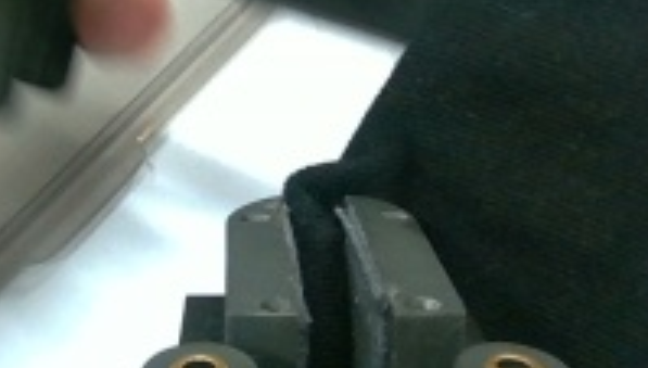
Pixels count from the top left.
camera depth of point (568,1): 11 cm
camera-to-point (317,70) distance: 20 cm
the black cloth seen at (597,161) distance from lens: 9 cm
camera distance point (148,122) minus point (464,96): 9 cm
